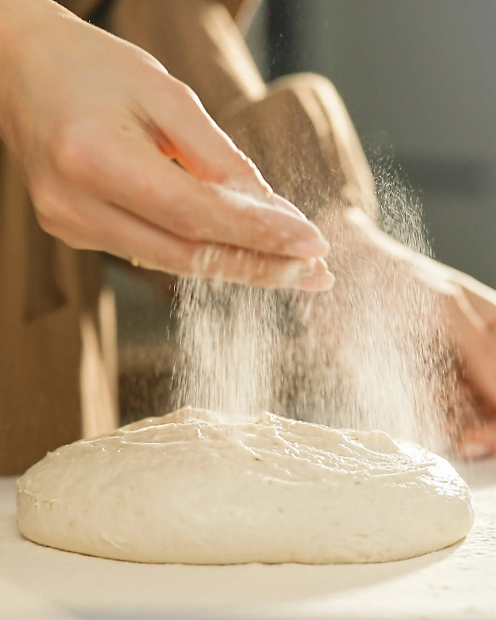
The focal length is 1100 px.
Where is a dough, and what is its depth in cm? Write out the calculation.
Location: (243, 495)
Opposite edges: (17, 492), (470, 498)
Size in the image = sqrt((470 - 17)**2 + (498 - 492)**2) = 453 px
Real size ~ 18.0 cm
Depth = focal length * real size / size in the image = 1100 * 18.0 / 453 = 43.7 cm
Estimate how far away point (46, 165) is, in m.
0.51
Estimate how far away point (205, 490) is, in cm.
43.0
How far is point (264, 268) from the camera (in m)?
0.50
